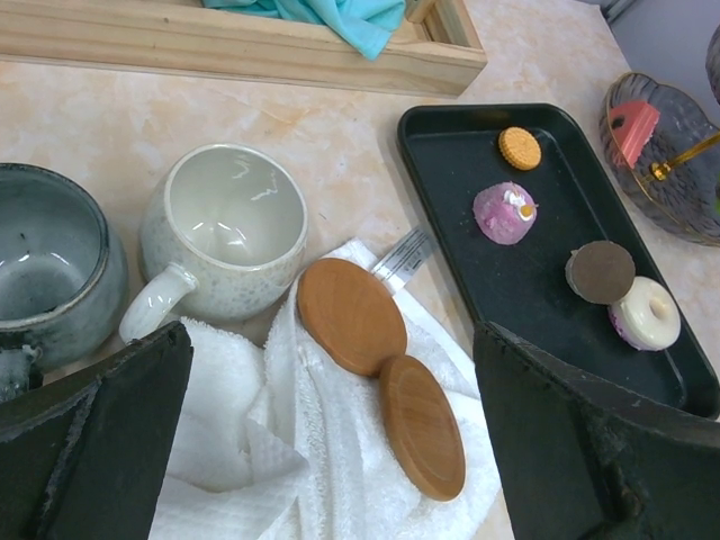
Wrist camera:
From the camera's angle, does the pink sweet head right if it's pushed at the grey mug @ <9, 258>?
Answer:
No.
If you rotated the image a half turn, which side of the pink sweet would the grey mug @ <9, 258> be on, right or left?
Answer:
Right.
If this image is rotated 90 degrees counterclockwise, would the white mug @ <225, 219> end up below or above the gripper?
Answer:
Below.
Raising the minimum range of a depth filter until one of the grey mug @ <9, 258> or the pink sweet is dropped, which goes first?
Answer:
The grey mug.
Hooking the white mug @ <225, 219> and towing it leftward across the picture would take it which way, toward the centre or away from the centre?
Answer:
Away from the centre.
Moving at the same steady speed straight from the camera, which could the gripper reach first, the grey mug @ <9, 258> or the pink sweet?
Answer:
The grey mug.
